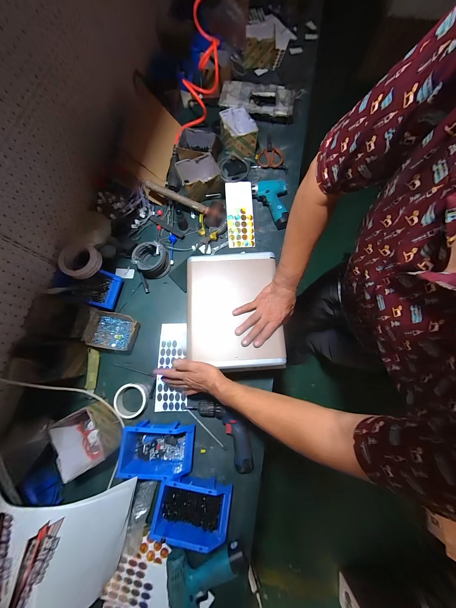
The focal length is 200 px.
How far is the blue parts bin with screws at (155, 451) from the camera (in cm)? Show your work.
Edge pixels: (119, 451), (193, 451)
Real size ~ 20.3 cm
Size in the image = 193 - 119 = 74 px
Depth = focal length * real size / size in the image = 200 * 20.3 / 74 = 54.9 cm
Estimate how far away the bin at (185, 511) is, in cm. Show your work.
Edge pixels: (154, 507), (228, 523)
Real size ~ 19.6 cm
Size in the image = sqrt((228 - 154)**2 + (523 - 507)**2) = 76 px
Depth = focal length * real size / size in the image = 200 * 19.6 / 76 = 51.6 cm
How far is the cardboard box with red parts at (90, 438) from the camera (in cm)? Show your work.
Edge pixels: (56, 463), (122, 426)
Real size ~ 20.6 cm
Size in the image = sqrt((122 - 56)**2 + (463 - 426)**2) = 76 px
Depth = focal length * real size / size in the image = 200 * 20.6 / 76 = 54.2 cm
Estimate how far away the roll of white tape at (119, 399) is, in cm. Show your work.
Edge pixels: (130, 383), (130, 420)
Real size ~ 10.9 cm
Size in the image = 420 - 383 = 37 px
Depth = focal length * real size / size in the image = 200 * 10.9 / 37 = 58.9 cm
